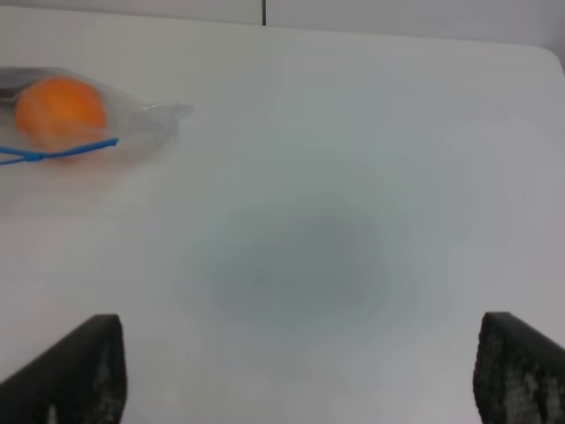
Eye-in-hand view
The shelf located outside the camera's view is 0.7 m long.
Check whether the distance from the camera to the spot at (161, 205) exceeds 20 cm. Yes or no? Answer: Yes.
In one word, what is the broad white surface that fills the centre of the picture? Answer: Table
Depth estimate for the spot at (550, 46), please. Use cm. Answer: Roughly 64.4 cm.
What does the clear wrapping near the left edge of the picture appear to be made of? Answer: It appears to be made of thin, transparent plastic.
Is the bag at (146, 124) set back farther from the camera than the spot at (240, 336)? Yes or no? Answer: Yes.
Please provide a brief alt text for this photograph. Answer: Orange item in clear plastic on white surface
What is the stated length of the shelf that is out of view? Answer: The stated length of the shelf is 0.7 m.
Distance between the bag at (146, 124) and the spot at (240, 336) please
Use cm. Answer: Roughly 24.7 cm.
